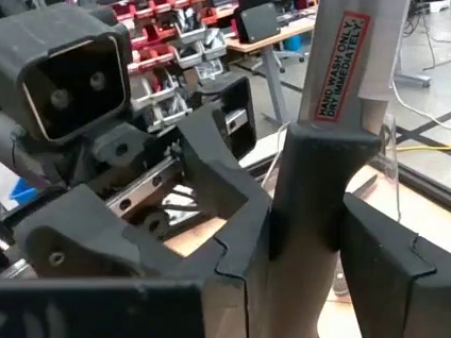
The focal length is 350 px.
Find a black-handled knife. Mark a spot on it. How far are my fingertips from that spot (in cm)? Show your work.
Where the fingertips would meet: pixel (301, 208), depth ≈ 10.9 cm
Black-handled knife: pixel (352, 41), depth ≈ 7.4 cm
Forward = object depth - fingertip depth = 7.4 - 10.9 = -3.5 cm
Right of the fingertips ≈ 0.8 cm
Down from the fingertips ≈ -4.2 cm
Total distance = sqrt(forward^2 + right^2 + down^2) = sqrt((-3.5)^2 + 0.8^2 + (-4.2)^2) = 5.5 cm
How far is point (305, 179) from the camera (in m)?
0.086
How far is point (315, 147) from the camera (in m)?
0.082
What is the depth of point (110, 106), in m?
0.171
